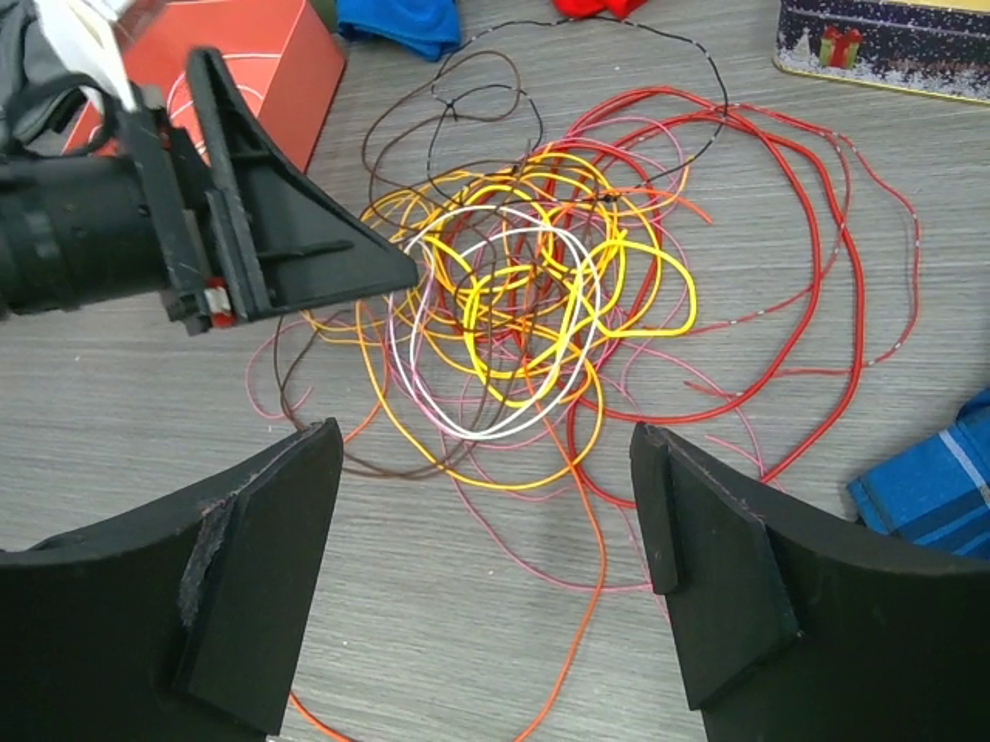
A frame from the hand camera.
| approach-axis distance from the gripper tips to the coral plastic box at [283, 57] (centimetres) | 35.1 |
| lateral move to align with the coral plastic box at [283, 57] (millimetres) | left 147 |
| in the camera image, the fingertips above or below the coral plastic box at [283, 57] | below |
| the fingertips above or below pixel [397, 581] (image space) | above |
